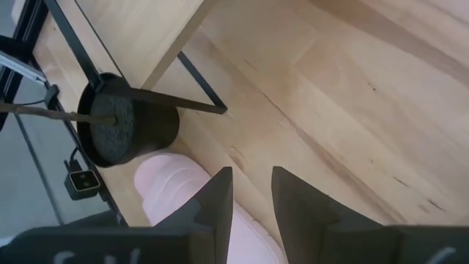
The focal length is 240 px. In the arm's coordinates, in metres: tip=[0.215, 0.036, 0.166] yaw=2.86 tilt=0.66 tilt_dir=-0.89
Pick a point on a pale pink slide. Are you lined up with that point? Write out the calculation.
Pale pink slide: at (171, 178)
Where the gripper would land if it went straight down: (328, 150)
Error right in the picture ≈ -0.184 m
Error up in the picture ≈ -0.043 m
Picture right, in the arm's axes = (cos(yaw), sin(yaw)) = (cos(2.86), sin(2.86)) = (-0.961, 0.278)
Picture up, in the arm's axes = (-sin(yaw), cos(yaw)) = (-0.278, -0.961)
Move = error right × picture right + error up × picture up = -0.184 × (-0.961, 0.278) + (-0.043) × (-0.278, -0.961) = (0.189, -0.010) m
Goal = tip + move = (0.215, 0.036) + (0.189, -0.010) = (0.404, 0.026) m
Distance to move = √(0.189² + (-0.010)²) = 0.189 m
Lined up (within 0.02 m)? 0.189 ≥ 0.02, so no
